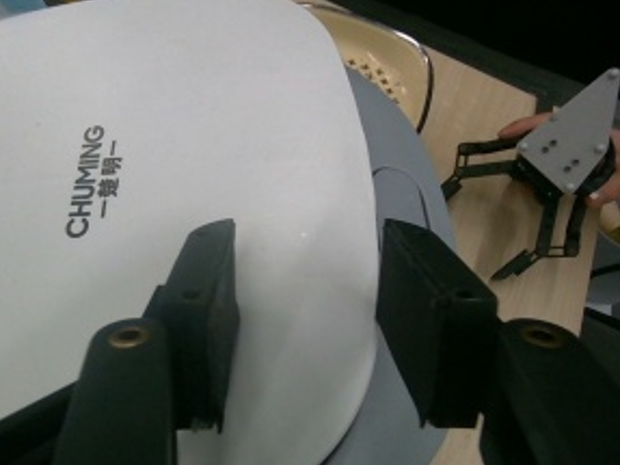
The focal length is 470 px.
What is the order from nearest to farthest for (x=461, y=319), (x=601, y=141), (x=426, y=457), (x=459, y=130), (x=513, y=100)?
(x=461, y=319) < (x=426, y=457) < (x=601, y=141) < (x=459, y=130) < (x=513, y=100)

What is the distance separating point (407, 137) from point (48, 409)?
0.500 ft

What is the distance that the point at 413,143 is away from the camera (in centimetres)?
18.1

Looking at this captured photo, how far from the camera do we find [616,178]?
0.41 meters

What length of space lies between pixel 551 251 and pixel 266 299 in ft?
1.31

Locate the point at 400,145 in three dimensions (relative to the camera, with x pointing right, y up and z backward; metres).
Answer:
(0.033, 0.032, -0.177)

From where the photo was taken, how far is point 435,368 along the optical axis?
76mm

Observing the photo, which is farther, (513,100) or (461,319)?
(513,100)

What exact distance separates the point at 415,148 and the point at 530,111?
464 mm

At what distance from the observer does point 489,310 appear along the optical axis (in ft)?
0.24

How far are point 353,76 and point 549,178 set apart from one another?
0.25m

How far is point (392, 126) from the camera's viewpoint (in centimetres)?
18.1

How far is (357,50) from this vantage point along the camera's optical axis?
40.5cm

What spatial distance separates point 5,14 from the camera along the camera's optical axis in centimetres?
17.2

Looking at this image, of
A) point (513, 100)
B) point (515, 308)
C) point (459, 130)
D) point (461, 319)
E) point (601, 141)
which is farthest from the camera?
point (513, 100)

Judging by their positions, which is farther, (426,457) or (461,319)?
(426,457)

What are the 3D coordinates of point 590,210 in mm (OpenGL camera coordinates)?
(291, 23, -517)

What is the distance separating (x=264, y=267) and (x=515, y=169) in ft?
1.28

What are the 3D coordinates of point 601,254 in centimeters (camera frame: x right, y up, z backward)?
(53.2, -3.9, -91.3)

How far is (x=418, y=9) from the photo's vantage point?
4.267ft

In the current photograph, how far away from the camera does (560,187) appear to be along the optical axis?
37.4 cm

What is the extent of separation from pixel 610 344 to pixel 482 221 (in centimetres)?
21.0

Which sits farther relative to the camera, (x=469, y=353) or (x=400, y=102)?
(x=400, y=102)
